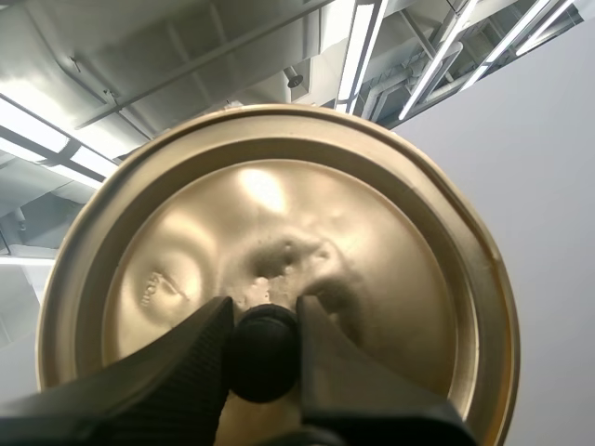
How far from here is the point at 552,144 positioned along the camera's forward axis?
1.324ft

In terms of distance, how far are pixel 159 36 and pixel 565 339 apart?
1230mm

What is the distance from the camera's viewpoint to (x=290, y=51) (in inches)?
53.40

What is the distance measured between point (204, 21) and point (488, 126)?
1.016m

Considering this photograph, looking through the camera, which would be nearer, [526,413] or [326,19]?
[526,413]

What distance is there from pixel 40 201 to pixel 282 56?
5.490 feet

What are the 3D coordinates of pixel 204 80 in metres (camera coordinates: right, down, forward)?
(-0.365, -0.518, 1.315)

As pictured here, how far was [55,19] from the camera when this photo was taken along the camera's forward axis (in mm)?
948

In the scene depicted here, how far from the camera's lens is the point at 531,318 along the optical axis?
382 millimetres

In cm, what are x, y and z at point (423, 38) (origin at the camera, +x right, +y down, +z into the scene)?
(61.1, -94.1, 183.6)

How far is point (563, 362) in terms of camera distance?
0.377 metres

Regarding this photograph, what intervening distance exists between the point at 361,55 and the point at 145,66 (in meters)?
0.757

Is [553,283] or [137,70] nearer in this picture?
[553,283]

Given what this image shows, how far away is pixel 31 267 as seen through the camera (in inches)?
79.07

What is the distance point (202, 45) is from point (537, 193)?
3.711 feet

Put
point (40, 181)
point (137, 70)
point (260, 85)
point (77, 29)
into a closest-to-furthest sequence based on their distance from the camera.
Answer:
point (77, 29) < point (137, 70) < point (260, 85) < point (40, 181)

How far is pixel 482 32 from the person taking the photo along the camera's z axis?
100.48 inches

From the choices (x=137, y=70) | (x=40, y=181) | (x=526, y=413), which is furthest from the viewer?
(x=40, y=181)

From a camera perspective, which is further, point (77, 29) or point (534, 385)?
point (77, 29)

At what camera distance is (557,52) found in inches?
16.69

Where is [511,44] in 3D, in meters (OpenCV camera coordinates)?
(1.301, -1.117, 2.241)

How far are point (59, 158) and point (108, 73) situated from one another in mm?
321

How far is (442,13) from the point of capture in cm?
181.4
